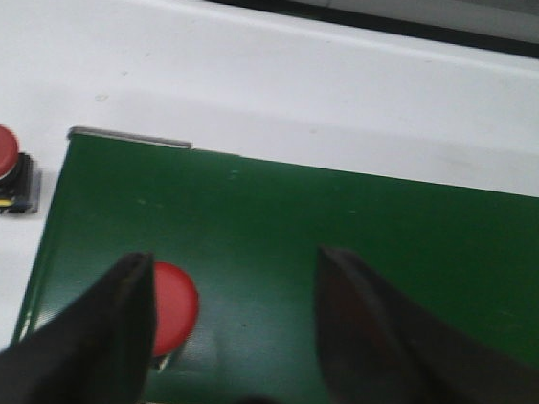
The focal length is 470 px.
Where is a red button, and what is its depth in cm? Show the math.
Location: (175, 306)
Endpoints: (175, 350), (177, 266)
Apparent size = √((177 − 175)² + (350 − 266)²) = 84 px
Actual size ≈ 3.8 cm
Distance = focal length × actual size ÷ apparent size = 470 × 3.8 ÷ 84 = 21.3 cm
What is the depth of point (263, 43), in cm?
42.6
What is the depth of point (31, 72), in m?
0.390
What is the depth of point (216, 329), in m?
0.266
